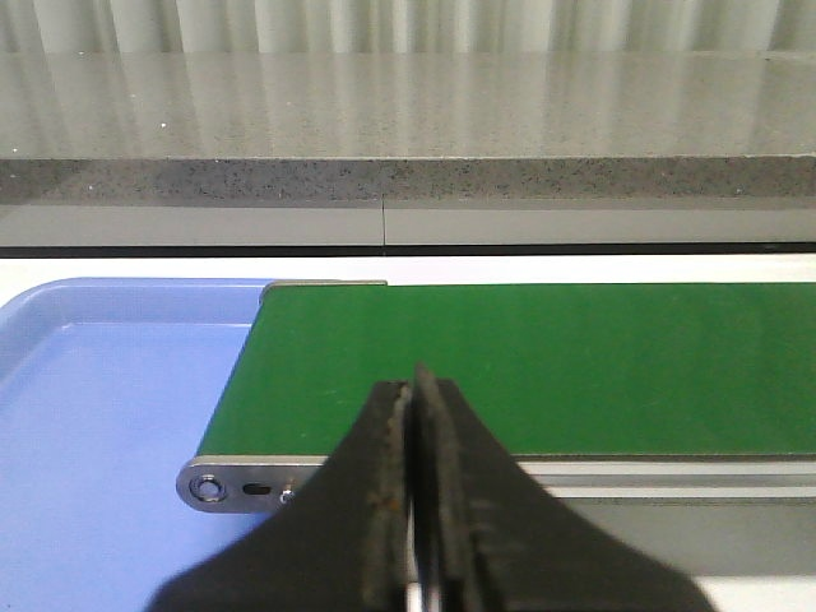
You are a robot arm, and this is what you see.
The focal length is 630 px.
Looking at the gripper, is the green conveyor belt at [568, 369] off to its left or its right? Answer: right
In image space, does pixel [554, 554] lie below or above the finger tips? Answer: below
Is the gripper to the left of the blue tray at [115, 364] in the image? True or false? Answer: false
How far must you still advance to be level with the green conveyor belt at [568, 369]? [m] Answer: roughly 0.176 m
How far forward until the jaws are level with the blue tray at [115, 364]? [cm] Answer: roughly 28.9 cm
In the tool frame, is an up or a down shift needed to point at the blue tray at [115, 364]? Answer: down
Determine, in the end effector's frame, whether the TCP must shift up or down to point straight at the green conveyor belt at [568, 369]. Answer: down
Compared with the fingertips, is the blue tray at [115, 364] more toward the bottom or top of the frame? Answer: top
